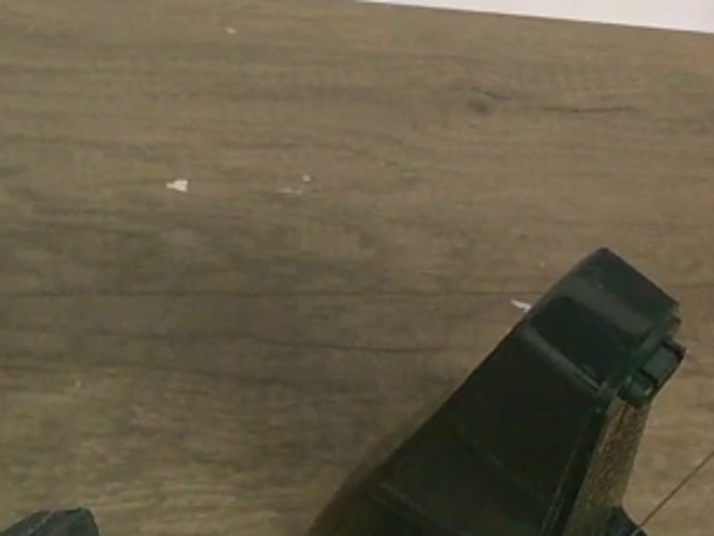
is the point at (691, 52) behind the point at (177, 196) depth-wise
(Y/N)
Y
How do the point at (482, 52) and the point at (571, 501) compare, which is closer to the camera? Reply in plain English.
Comparing how far the point at (482, 52) and the point at (571, 501) are from the camera, the nearer is the point at (571, 501).
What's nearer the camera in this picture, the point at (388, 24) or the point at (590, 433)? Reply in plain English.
Weighing the point at (388, 24) against the point at (590, 433) for camera distance, the nearer is the point at (590, 433).
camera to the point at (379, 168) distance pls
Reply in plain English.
The point at (379, 168) is at a depth of 0.504 m.
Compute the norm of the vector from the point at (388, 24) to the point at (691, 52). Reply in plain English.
As the crow flies, the point at (388, 24) to the point at (691, 52) is 0.210 m.
